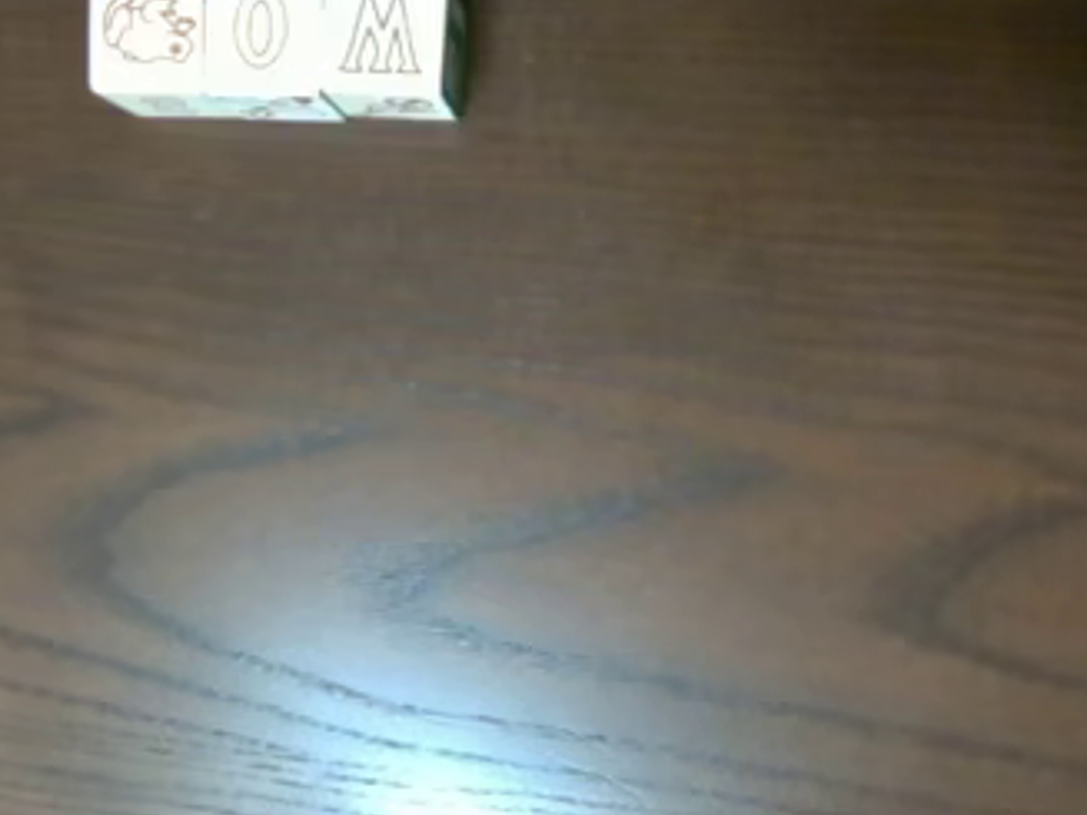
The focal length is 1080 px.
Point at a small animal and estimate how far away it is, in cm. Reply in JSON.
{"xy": [141, 24], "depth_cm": 26.6}
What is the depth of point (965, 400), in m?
0.278
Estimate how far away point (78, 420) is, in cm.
31.4
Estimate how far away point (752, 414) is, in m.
0.286
